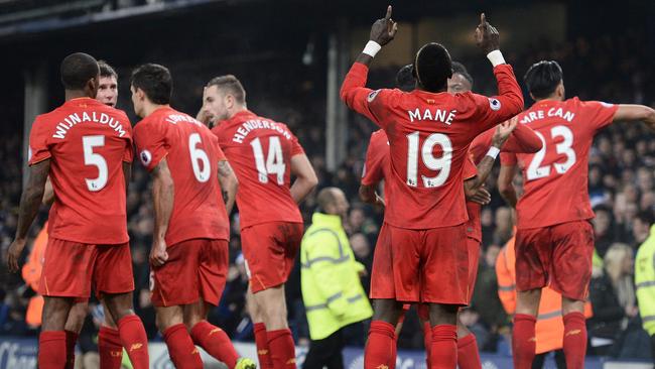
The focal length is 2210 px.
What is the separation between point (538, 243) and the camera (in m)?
15.8

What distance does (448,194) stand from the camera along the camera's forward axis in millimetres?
12961

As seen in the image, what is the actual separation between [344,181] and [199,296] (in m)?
17.9

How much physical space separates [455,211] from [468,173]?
1.93m

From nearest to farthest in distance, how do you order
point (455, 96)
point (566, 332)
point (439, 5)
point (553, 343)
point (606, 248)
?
point (455, 96)
point (566, 332)
point (553, 343)
point (606, 248)
point (439, 5)

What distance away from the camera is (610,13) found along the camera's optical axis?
34844 millimetres

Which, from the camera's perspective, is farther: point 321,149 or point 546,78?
point 321,149

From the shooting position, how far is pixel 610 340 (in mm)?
22922

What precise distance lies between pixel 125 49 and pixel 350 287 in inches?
991

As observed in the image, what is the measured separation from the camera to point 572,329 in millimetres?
15352

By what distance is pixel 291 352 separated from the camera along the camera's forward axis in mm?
16141

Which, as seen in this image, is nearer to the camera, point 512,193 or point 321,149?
point 512,193

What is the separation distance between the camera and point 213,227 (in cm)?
1516

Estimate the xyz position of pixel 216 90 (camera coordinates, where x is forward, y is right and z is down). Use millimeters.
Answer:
(17156, -866, -733)

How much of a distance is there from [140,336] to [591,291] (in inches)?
388

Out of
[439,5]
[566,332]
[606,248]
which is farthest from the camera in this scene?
[439,5]

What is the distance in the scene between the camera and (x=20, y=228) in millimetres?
14008

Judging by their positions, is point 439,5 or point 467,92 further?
point 439,5

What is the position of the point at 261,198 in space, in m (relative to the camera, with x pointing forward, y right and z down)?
(16.67, -0.50, 0.10)

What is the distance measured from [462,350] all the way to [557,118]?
189 centimetres

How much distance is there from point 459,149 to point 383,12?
82.6ft

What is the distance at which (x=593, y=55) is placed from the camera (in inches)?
1297

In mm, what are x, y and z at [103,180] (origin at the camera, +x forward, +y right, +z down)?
(14109, -1434, -23)
